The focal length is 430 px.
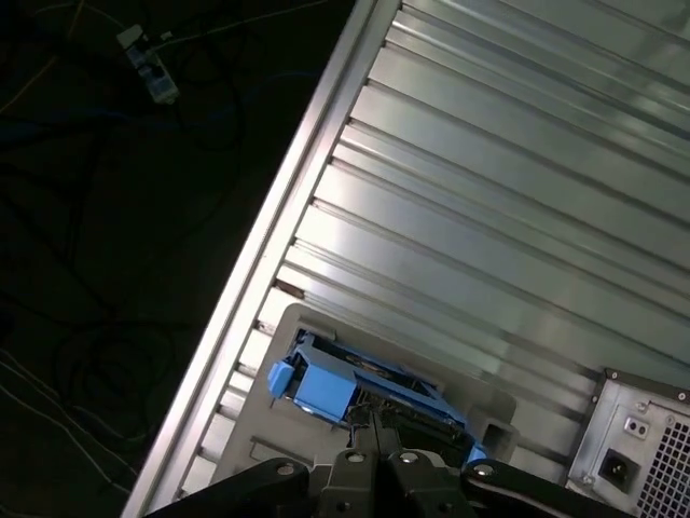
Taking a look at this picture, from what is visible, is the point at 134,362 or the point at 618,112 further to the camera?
the point at 134,362

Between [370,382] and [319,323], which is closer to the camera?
[370,382]

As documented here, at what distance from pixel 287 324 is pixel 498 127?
0.847ft

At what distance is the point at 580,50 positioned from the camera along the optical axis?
39.1 centimetres

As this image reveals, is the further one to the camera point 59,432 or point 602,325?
point 59,432

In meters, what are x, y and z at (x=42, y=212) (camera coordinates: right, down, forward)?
(-0.834, -0.144, 1.163)

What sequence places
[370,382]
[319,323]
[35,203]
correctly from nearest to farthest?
[370,382]
[319,323]
[35,203]

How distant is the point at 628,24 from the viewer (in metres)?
0.394

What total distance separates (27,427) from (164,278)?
561mm

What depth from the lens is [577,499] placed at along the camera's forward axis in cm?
9.7

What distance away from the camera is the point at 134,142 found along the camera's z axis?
118.6 centimetres

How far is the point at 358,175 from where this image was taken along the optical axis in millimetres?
381

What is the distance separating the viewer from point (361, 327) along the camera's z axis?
0.374 m

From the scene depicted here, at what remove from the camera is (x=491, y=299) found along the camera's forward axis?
0.378 metres

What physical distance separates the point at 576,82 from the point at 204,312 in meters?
1.036

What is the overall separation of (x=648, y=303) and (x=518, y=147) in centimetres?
18.4

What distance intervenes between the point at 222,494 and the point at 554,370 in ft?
1.166

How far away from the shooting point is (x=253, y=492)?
9.7cm

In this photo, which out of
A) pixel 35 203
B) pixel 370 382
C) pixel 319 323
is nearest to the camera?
pixel 370 382

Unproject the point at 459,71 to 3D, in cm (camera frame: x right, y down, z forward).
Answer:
(10.5, -17.5, 38.7)

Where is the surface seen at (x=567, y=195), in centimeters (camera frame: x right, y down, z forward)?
(20.2, -6.2, 38.4)

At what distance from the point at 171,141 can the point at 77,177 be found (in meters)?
0.277

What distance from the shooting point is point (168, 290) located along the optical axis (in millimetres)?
1175
